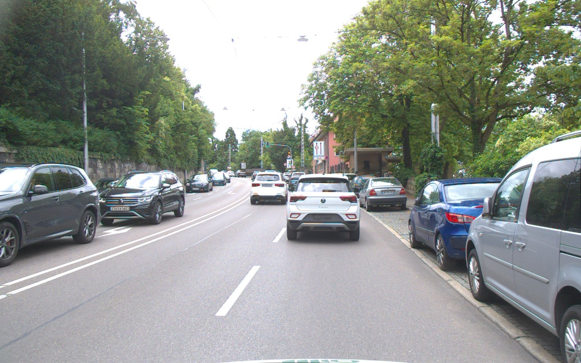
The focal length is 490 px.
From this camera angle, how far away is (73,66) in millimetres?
24208

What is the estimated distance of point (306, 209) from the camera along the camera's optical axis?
1085 cm

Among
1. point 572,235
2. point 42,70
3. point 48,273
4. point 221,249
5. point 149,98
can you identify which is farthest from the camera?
point 149,98

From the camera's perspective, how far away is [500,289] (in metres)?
6.33

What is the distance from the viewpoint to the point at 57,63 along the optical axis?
74.2 ft

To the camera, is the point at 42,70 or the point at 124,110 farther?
the point at 124,110

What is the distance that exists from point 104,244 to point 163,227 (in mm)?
3478

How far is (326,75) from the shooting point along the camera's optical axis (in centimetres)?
3419

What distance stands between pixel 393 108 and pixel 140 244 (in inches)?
947

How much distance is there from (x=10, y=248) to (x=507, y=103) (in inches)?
692

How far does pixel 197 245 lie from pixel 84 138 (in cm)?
1663

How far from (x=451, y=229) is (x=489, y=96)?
1254 cm

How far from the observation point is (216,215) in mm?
18761

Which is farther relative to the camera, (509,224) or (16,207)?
(16,207)

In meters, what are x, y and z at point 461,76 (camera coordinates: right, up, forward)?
(6.46, 3.78, 18.95)

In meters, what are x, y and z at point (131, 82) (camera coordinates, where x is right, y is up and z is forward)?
(-10.20, 5.69, 30.45)

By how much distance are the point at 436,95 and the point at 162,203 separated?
36.5 feet

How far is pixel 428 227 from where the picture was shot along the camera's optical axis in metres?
9.19

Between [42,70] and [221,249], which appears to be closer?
[221,249]

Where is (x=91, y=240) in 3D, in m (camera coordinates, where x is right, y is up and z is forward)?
(-4.63, -1.34, 11.10)

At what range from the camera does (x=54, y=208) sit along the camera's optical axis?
964 cm

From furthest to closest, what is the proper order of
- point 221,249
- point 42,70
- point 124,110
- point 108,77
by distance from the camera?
point 124,110 → point 108,77 → point 42,70 → point 221,249

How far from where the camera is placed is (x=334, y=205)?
10793mm
